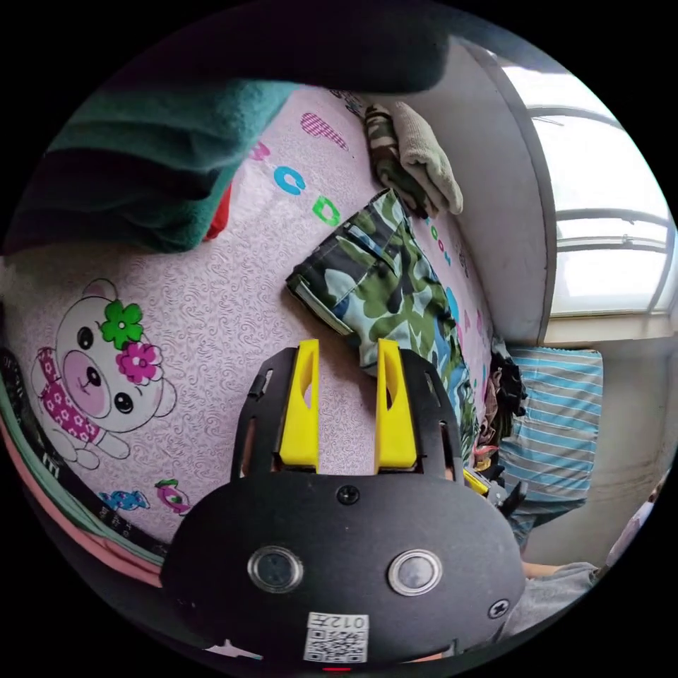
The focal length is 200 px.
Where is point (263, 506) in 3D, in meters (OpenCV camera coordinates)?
(-0.022, 0.045, 0.042)

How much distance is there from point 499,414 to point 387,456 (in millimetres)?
1457

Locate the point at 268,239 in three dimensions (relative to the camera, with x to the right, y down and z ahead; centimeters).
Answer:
(-7.4, -10.7, 17.8)

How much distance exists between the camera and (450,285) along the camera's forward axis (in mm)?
559

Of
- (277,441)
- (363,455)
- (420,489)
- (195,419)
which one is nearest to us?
(420,489)

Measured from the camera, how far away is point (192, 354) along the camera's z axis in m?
0.132

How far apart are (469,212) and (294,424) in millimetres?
1044

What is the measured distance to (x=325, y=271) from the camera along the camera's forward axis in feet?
0.590

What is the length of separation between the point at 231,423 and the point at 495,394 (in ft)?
4.788

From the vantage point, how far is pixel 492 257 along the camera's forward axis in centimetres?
83.0

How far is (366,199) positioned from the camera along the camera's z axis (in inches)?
11.42

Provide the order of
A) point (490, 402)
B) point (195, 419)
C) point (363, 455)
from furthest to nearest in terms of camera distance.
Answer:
point (490, 402)
point (363, 455)
point (195, 419)

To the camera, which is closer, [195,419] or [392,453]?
[392,453]

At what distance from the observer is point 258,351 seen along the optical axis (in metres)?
0.171

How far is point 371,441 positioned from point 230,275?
0.280 meters

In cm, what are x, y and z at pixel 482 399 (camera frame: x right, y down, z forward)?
(84.1, 32.4, 99.1)

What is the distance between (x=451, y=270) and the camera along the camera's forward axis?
1.928 feet

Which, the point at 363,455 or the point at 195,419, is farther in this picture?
the point at 363,455

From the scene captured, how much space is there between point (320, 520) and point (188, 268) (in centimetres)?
18.5

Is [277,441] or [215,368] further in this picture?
[215,368]

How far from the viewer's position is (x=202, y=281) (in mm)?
137

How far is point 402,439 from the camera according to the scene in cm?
6.7

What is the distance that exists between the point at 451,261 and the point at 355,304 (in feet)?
1.977
